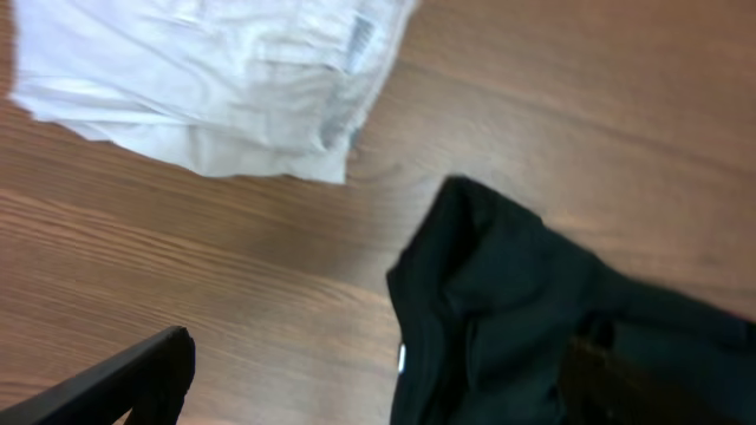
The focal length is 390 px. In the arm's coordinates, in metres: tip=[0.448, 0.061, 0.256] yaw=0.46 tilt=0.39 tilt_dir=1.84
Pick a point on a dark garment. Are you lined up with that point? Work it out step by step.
Dark garment: pixel (500, 288)
Spot straight below the gripper: (356, 229)
Offset right in the image ≈ 0.135 m
Offset up in the image ≈ -0.056 m
Image right, in the arm's axes = (cos(yaw), sin(yaw)) = (cos(0.46), sin(0.46)) = (0.896, 0.444)
Image up, in the arm's axes = (-sin(yaw), cos(yaw)) = (-0.444, 0.896)
Move = offset right × image right + offset up × image up = 0.135 × (0.896, 0.444) + (-0.056) × (-0.444, 0.896) = (0.146, 0.010) m
New position = tip + move = (0.448, 0.061) + (0.146, 0.010) = (0.594, 0.071) m
Length of the move = √(0.146² + 0.010²) = 0.146 m
Lined up (within 0.02 m)? 0.146 ≥ 0.02, so no
